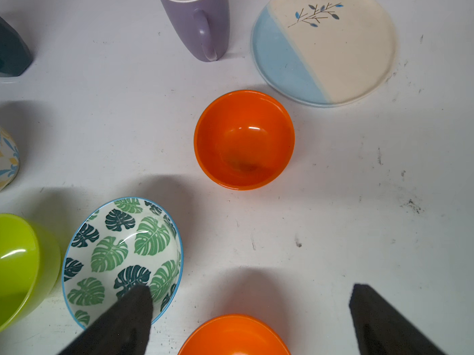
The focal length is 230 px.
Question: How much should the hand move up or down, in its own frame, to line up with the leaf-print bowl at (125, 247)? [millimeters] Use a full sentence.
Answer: In the gripper's own frame, the vertical correction needed to align with the leaf-print bowl at (125, 247) is 103 mm down.

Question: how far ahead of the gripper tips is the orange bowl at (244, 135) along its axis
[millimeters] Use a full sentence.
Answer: Projected onto the approach axis, the distance from the fingertips to the orange bowl at (244, 135) comes to 221 mm.

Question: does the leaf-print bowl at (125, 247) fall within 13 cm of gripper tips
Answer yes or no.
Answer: no

